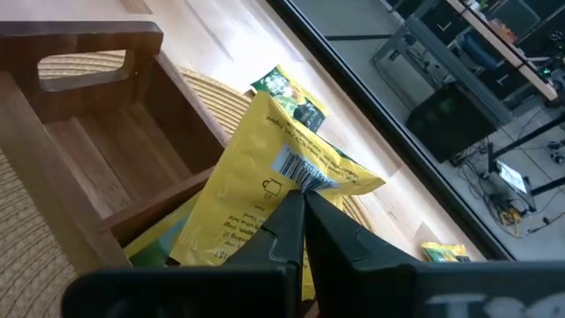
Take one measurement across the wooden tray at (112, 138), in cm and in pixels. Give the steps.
True size ≈ 9.3 cm
Edge pixels: (40, 22), (160, 218)
Size in the image = √((160 − 40)² + (218 − 22)²) = 230 px
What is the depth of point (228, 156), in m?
0.107
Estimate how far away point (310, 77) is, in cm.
33.7
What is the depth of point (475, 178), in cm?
250.1
